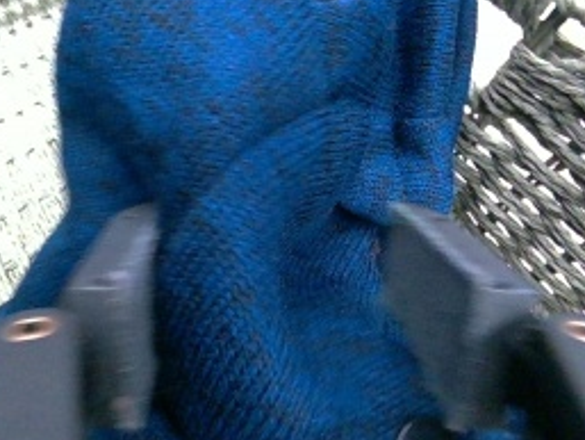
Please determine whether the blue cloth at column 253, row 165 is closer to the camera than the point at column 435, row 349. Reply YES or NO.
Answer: NO.
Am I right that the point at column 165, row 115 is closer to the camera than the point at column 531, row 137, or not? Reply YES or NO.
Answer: YES.
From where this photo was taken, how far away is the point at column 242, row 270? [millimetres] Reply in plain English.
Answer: Depth: 89 mm.
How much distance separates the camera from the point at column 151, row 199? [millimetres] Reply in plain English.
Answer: About 95 mm.
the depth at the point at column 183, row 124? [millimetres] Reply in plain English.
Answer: About 105 mm from the camera.
